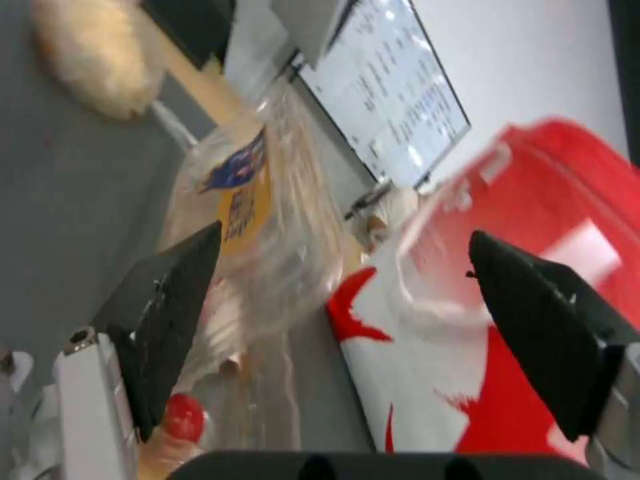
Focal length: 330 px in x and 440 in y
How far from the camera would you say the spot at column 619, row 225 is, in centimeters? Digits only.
21.3
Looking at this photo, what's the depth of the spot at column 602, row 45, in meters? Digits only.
2.856
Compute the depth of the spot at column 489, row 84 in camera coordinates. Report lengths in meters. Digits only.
2.829
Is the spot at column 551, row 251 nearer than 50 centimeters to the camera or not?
yes
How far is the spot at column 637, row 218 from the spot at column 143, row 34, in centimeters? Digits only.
37.1
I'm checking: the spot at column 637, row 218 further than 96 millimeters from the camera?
yes
